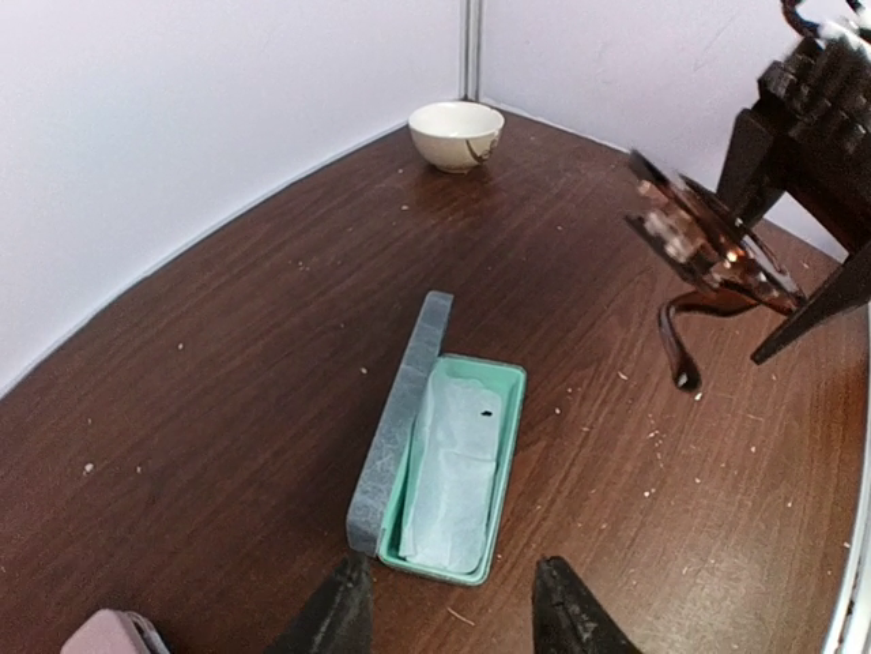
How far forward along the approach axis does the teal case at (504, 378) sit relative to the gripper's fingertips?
about 23.4 cm

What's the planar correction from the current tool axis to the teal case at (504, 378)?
right 3.9 cm, down 7.8 cm

